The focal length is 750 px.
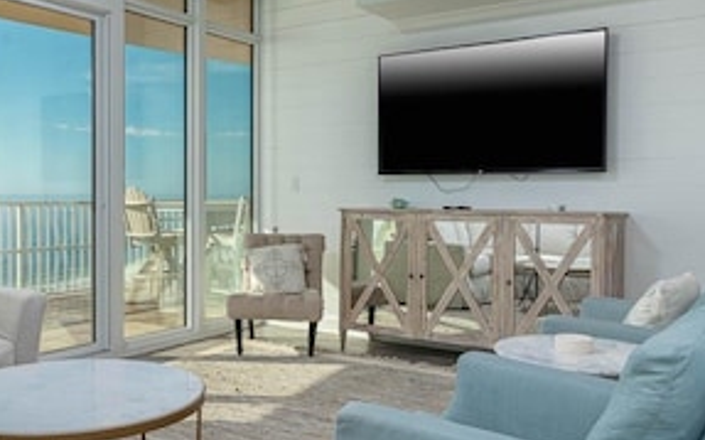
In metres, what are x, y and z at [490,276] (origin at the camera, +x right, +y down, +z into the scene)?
(0.84, 0.36, 4.82)

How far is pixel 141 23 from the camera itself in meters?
5.09

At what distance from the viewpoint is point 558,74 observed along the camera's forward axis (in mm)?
5066

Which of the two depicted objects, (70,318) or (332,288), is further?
(332,288)

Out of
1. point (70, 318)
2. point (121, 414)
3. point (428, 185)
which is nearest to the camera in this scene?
point (121, 414)

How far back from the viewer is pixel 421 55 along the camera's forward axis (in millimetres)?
5507

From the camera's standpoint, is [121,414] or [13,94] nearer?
[121,414]

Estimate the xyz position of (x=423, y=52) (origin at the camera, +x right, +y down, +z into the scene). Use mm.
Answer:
(478, -1178, 5494)

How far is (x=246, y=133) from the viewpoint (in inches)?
242

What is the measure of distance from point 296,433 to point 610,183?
278cm

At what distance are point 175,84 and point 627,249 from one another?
3.26m

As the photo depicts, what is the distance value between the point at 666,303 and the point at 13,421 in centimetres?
232

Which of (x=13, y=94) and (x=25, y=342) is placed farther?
(x=13, y=94)

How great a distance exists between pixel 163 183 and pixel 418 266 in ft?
6.23

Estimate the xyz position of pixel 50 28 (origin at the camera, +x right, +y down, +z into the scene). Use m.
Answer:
(-1.88, -1.19, 4.52)

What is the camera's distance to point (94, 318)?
15.5 feet

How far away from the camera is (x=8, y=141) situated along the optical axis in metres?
4.24

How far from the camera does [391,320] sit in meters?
5.30

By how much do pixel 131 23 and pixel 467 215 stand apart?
2570 millimetres

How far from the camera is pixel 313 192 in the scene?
607 cm

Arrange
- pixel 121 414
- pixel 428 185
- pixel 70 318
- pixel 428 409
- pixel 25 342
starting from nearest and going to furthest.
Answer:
pixel 121 414 → pixel 25 342 → pixel 428 409 → pixel 70 318 → pixel 428 185

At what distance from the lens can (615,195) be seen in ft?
16.5

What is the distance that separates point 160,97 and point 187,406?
3.57 m
